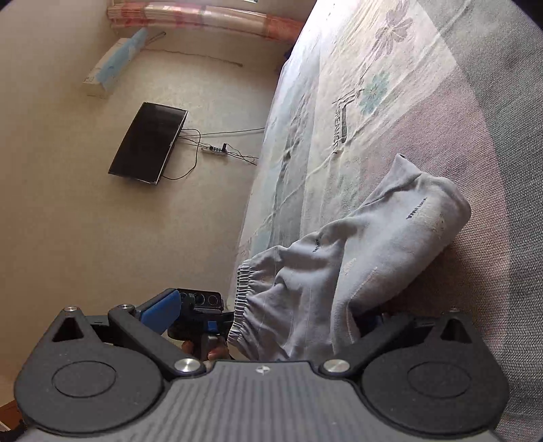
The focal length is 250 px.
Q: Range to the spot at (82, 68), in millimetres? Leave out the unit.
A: 1752
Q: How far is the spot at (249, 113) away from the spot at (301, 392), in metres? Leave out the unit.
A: 2.396
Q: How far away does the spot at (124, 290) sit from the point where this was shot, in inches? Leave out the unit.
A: 63.0
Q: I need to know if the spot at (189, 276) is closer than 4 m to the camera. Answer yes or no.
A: yes
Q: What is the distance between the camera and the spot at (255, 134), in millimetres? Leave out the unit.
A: 2111
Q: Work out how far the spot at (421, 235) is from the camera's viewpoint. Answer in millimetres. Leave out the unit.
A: 103
